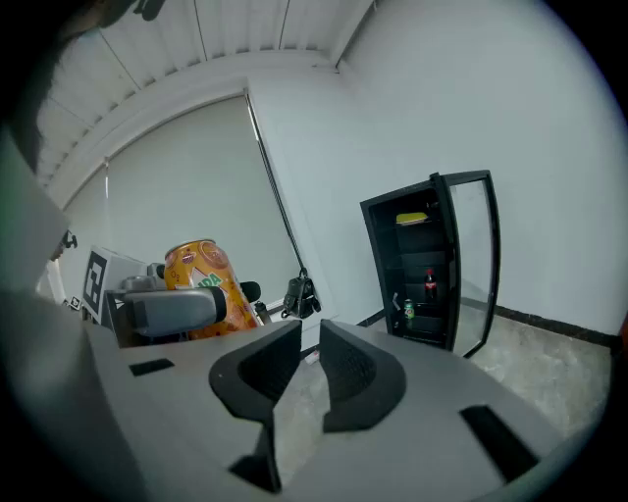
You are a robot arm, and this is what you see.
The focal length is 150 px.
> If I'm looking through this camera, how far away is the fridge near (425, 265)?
80.5 cm
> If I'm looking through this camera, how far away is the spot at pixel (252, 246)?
120.4 cm
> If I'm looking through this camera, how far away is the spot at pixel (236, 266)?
117.9 cm
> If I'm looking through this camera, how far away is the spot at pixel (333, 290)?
114.6 cm
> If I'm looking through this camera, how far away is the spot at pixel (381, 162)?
116.4 cm
